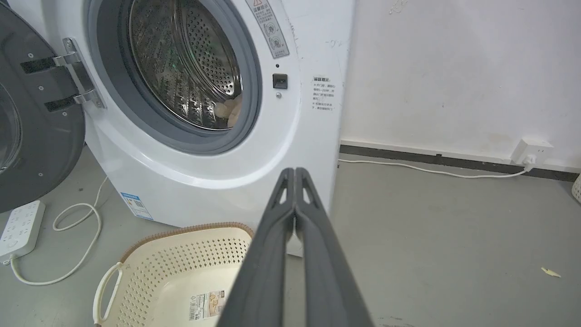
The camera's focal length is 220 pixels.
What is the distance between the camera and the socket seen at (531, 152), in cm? 75.0
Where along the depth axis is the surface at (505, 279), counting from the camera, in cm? 53.9
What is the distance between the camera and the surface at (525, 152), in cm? 75.7
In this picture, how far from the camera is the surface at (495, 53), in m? 0.641
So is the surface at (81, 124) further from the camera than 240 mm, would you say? Yes
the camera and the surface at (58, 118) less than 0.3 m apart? No
